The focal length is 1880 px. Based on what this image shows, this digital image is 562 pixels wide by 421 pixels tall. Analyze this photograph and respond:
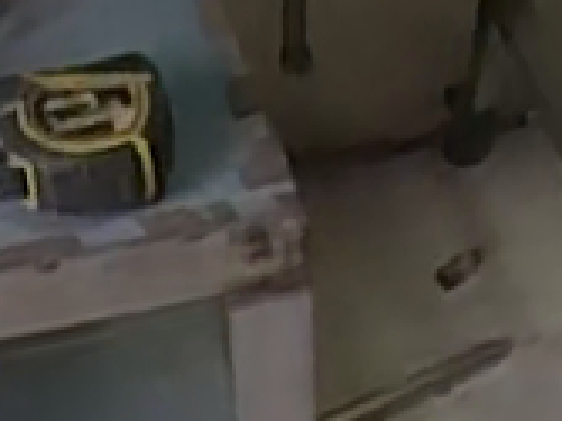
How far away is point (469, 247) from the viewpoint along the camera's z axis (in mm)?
1581

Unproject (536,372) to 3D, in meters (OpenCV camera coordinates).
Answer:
(0.206, 0.130, 1.525)

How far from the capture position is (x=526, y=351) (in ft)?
5.051

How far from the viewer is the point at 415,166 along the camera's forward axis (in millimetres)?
1601

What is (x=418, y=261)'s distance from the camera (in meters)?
1.549

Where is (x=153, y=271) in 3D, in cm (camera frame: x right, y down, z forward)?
(-5.7, 2.7, 83.8)

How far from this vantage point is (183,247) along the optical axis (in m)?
0.833

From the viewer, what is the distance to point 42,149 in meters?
0.802

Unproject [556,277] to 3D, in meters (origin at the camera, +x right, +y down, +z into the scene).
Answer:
(0.230, 0.056, 1.581)

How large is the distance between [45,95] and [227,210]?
9.5cm

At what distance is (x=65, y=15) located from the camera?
93.9cm

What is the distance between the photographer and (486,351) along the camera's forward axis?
5.013ft

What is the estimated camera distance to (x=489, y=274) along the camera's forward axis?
157.4cm
